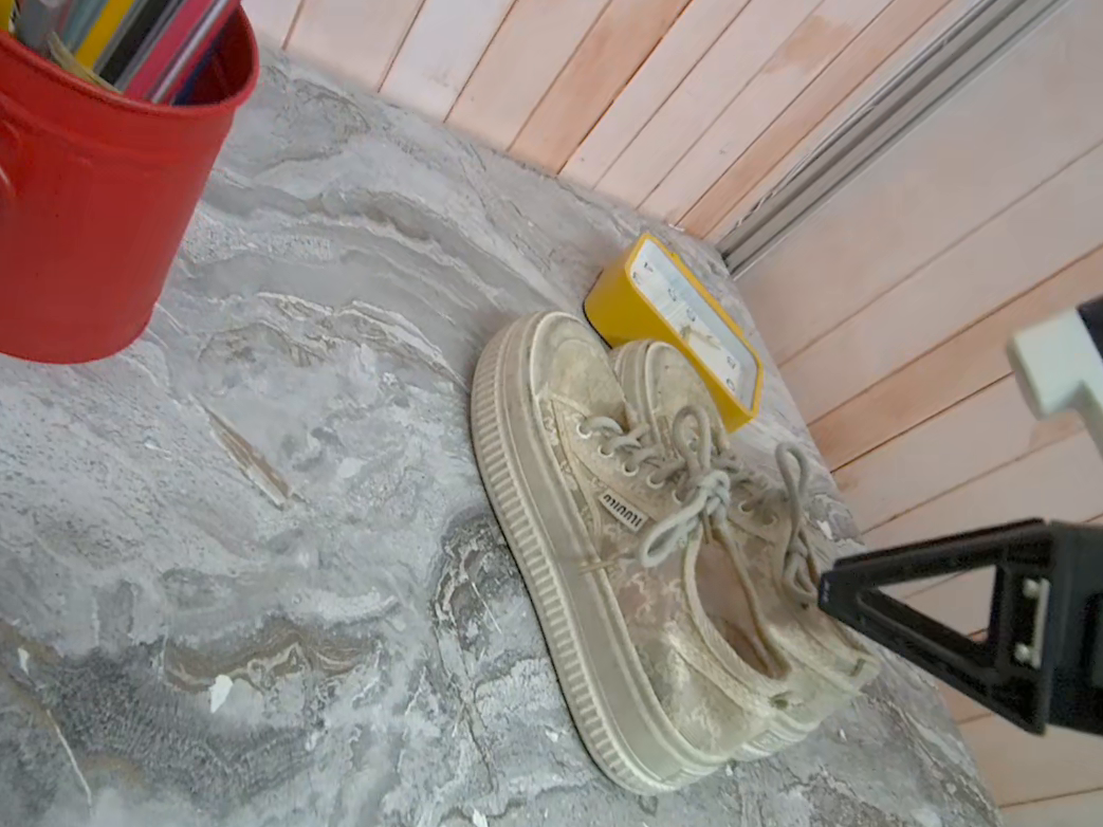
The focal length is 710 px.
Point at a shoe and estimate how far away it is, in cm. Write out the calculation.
Pixel: (609, 513)
Edges: (544, 314), (715, 769)
Apparent size = √((715 − 544)² + (769 − 314)²) = 486 px
Real size ≈ 23.1 cm
Distance from the camera = focal length × real size / apparent size = 710 × 23.1 / 486 = 33.7 cm
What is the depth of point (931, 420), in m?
0.672
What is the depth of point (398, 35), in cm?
49.4
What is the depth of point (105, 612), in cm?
23.9
